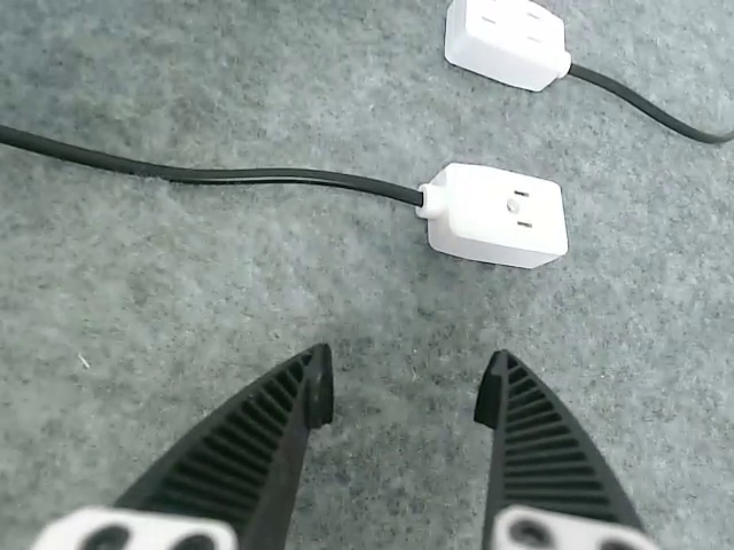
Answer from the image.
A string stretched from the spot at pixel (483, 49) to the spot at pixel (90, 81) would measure 14.5 centimetres.
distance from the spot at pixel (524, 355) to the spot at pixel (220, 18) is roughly 16.4 centimetres
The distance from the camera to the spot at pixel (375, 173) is 19.0 centimetres.
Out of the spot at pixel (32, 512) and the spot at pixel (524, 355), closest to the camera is the spot at pixel (32, 512).
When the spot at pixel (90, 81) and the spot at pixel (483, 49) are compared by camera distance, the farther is the spot at pixel (483, 49).
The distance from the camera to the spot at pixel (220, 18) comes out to 18.5 centimetres.
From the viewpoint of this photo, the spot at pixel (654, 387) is 21.1 centimetres away.
